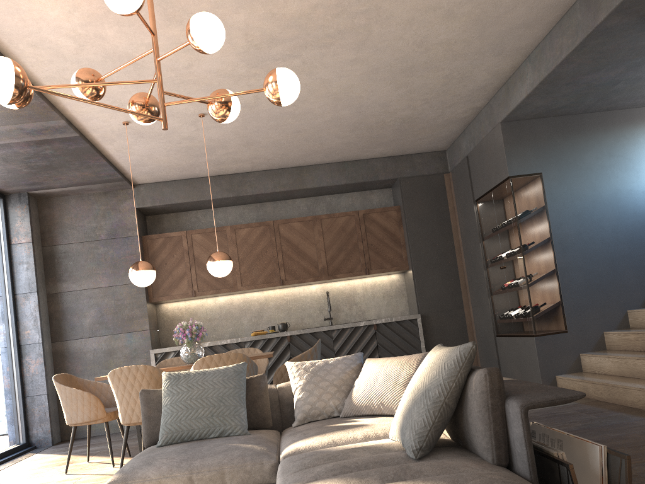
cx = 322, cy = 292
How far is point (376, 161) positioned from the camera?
729 centimetres

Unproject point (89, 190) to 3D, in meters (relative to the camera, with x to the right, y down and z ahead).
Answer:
(-2.88, -1.27, 6.87)

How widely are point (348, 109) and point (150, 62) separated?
208 cm

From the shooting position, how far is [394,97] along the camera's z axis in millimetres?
5410

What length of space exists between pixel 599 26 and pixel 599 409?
2844 millimetres

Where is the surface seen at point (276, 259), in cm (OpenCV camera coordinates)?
(-60, -43, 724)

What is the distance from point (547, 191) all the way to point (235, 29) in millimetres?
3462

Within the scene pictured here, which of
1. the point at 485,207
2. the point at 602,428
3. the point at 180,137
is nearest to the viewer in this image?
the point at 602,428

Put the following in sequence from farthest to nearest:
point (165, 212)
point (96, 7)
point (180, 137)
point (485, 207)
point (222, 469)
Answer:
point (165, 212) > point (485, 207) > point (180, 137) > point (96, 7) > point (222, 469)

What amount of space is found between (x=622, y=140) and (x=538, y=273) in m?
1.67

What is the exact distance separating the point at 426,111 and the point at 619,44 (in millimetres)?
2024

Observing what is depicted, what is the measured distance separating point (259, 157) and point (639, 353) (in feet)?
14.8

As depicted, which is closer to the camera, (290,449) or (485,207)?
(290,449)

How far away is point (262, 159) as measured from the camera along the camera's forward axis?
6.76 metres

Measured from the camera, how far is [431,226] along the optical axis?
7.25 meters

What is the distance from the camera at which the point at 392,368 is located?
127 inches

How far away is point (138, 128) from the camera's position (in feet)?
17.5

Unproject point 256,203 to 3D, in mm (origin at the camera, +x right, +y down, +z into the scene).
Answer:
(-903, -1222, 7631)

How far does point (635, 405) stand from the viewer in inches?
167

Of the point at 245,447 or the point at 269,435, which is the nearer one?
the point at 245,447

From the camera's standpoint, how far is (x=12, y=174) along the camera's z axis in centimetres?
599

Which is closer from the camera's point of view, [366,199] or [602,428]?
[602,428]

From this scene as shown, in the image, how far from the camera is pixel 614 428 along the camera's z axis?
3.71 meters
